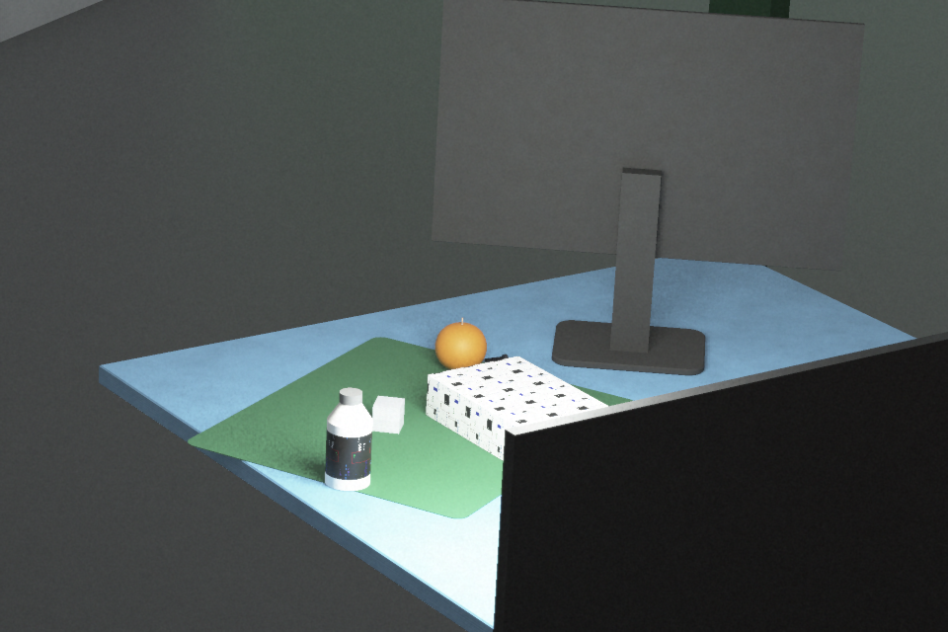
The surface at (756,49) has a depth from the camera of 4.75m.
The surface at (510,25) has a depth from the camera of 4.77m.
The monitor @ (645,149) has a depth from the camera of 4.82m.
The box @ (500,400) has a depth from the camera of 4.56m.
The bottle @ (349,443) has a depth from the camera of 4.37m.
